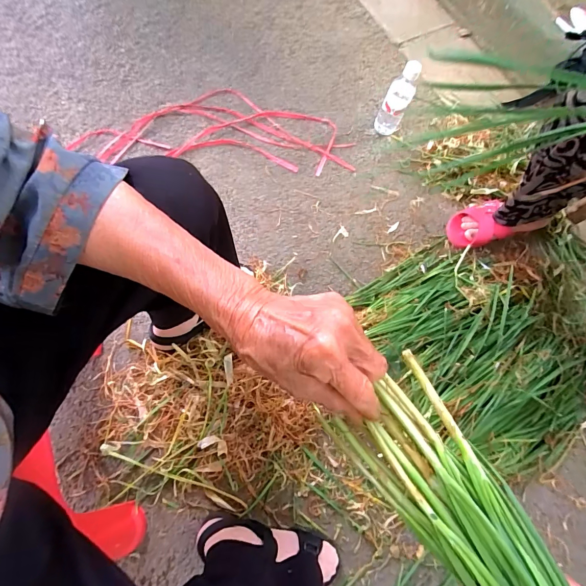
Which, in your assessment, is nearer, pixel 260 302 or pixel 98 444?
pixel 260 302

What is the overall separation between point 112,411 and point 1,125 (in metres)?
0.532

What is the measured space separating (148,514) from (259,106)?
2.997 ft

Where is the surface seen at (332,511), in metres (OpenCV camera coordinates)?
(0.070, 0.388, 0.621)

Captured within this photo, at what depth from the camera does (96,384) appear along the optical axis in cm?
64.5

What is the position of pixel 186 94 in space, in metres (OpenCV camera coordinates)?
(-0.266, -0.497, 0.876)

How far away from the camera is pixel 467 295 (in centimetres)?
71.9

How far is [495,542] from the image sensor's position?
0.656 feet

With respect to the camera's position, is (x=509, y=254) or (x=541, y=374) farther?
(x=509, y=254)

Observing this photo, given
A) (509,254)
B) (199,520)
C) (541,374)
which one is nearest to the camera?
(199,520)

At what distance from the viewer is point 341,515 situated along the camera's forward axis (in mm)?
620

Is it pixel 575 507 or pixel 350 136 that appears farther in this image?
pixel 350 136

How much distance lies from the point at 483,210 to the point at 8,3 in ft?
4.105

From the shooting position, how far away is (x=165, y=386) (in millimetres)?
646

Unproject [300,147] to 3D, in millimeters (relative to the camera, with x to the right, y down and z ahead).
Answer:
(18, -359, 862)

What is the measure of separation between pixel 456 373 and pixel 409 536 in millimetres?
296

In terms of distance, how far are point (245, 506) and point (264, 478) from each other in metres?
0.053

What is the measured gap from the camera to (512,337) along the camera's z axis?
2.265ft

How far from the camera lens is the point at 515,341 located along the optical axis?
687 mm

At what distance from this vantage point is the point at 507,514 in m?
0.207

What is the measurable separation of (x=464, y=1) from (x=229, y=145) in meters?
0.790

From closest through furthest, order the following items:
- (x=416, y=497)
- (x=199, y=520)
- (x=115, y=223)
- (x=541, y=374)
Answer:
(x=416, y=497)
(x=115, y=223)
(x=199, y=520)
(x=541, y=374)

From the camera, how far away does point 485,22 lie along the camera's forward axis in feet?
3.112
